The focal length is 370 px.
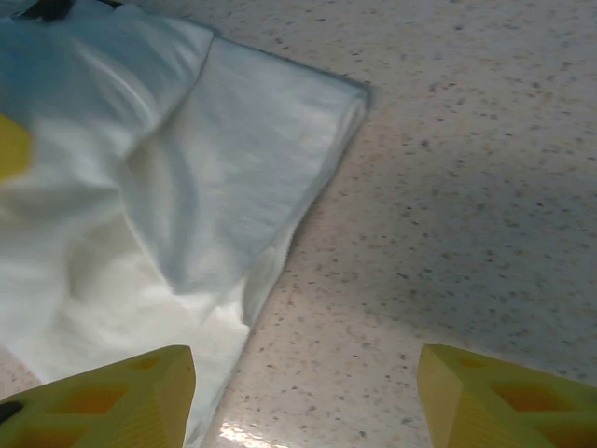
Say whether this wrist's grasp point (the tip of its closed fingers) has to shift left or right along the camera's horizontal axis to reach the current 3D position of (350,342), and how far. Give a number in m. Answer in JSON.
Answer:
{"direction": "right", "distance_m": 0.023}

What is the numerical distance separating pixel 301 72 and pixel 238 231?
0.10 meters

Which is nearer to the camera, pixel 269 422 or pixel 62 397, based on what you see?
pixel 62 397

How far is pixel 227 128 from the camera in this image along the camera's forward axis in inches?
8.14

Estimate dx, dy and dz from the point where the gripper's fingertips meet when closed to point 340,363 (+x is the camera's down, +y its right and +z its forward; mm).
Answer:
(31, 19, 84)

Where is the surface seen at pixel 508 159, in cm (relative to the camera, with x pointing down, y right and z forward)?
(-3.3, 10.0, 17.3)

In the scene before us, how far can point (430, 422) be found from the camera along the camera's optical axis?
0.09 metres

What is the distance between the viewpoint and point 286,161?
19.3 cm

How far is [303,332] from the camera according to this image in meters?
0.18

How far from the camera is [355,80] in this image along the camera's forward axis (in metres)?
0.20

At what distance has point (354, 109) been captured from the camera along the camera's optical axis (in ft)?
0.63

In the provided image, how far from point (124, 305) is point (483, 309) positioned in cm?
18.7

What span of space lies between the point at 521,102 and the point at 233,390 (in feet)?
0.67

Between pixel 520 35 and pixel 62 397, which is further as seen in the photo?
pixel 520 35

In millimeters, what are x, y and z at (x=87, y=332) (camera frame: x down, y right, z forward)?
(60, -122, 208)

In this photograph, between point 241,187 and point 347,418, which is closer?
point 347,418

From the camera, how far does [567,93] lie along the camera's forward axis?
172mm

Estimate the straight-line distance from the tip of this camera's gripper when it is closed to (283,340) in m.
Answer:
0.10

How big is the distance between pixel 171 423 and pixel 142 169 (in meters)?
0.15

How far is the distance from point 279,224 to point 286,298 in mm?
39

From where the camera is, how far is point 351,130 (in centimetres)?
19.5

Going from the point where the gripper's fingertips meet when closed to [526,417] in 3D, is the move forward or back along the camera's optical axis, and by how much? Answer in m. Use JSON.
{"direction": "back", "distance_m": 0.034}

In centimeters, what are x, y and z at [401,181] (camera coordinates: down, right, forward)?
(-2.3, 5.2, 18.5)

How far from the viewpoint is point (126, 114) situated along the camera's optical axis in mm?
182

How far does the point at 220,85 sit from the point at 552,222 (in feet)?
0.62
